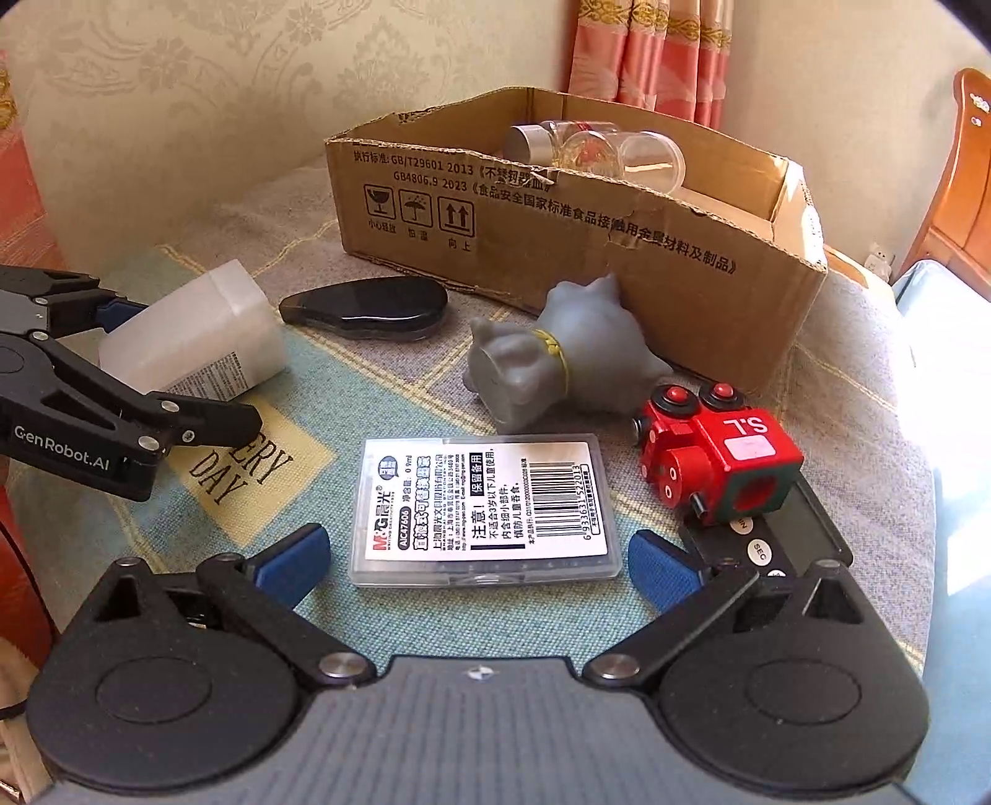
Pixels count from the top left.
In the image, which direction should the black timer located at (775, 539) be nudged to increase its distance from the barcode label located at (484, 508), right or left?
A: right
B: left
A
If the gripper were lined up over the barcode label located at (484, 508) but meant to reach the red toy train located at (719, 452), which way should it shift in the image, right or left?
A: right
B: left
A
